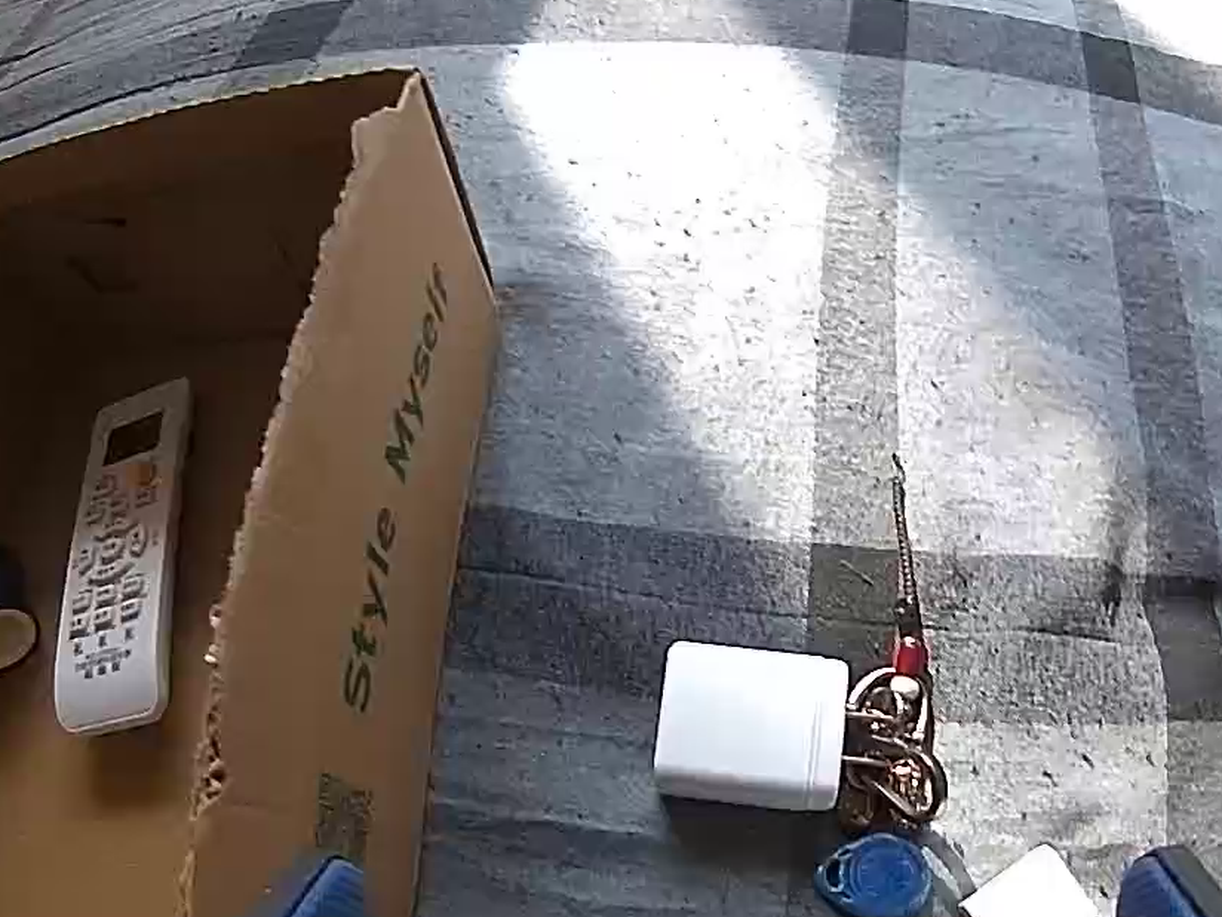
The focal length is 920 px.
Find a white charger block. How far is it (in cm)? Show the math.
Position in the image: (754, 724)
Edge pixels: (660, 715), (844, 738)
Size in pixels = √((844 - 660)² + (738 - 715)²) = 185 px
Actual size ≈ 5.0 cm
Distance = focal length · actual size / size in pixels = 920 · 5.0 / 185 = 24.9 cm
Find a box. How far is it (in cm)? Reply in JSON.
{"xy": [12, 877], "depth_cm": 23.7}
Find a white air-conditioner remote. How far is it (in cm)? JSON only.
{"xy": [119, 563], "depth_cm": 25.3}
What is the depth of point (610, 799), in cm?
25.5
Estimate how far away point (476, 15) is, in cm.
37.5
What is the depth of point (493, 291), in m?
0.291
